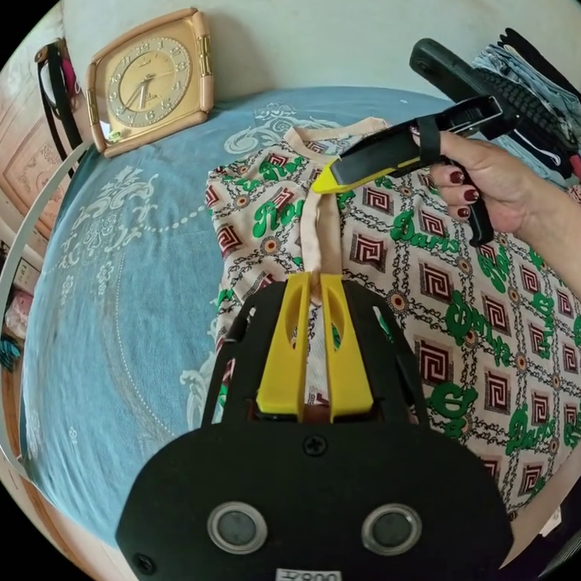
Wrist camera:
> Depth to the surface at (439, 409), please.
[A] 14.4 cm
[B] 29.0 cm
[A] 14.4 cm
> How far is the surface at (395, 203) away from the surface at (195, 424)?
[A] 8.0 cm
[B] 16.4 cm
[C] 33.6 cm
[C] 33.6 cm
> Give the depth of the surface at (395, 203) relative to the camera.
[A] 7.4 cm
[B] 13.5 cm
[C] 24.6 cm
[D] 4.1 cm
[C] 24.6 cm
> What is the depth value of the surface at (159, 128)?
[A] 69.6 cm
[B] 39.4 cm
[B] 39.4 cm
